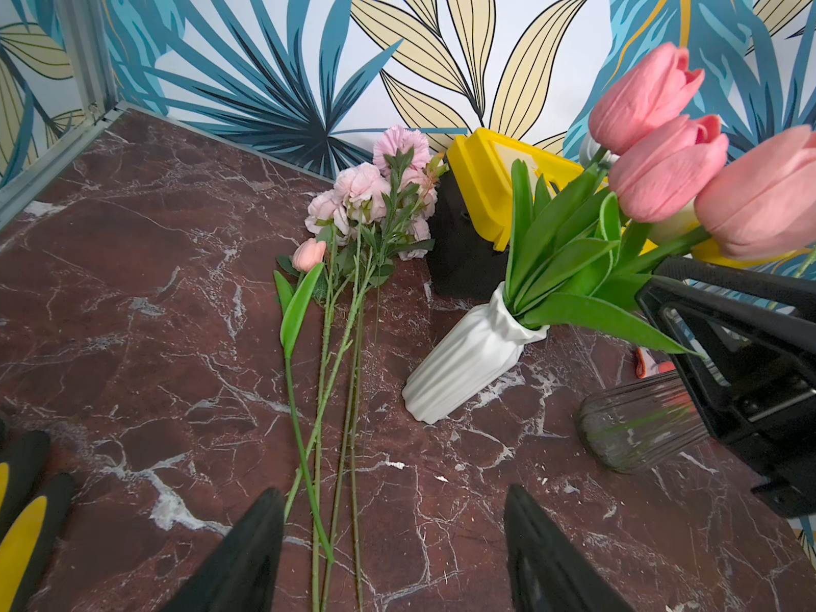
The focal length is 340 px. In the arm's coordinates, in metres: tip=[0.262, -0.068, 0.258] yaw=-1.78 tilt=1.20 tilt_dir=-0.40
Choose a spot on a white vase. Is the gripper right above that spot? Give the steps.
White vase: at (480, 349)
Going straight down, the gripper lands at: (257, 568)
Gap right in the image: about 0.131 m
Gap up in the image: about 0.138 m
Image right, in the arm's axes = (cos(yaw), sin(yaw)) = (cos(-1.78), sin(-1.78)) = (-0.208, -0.978)
Image up, in the arm's axes = (-sin(yaw), cos(yaw)) = (0.978, -0.208)
Move = gap right * image right + gap up * image up = 0.131 * (-0.208, -0.978) + 0.138 * (0.978, -0.208) = (0.108, -0.157) m
New position = tip + move = (0.262, -0.068) + (0.108, -0.157) = (0.370, -0.225) m
Distance to move = sqrt(0.108^2 + (-0.157)^2) = 0.191 m
Lined up (within 0.02 m)? 0.191 >= 0.02, so no
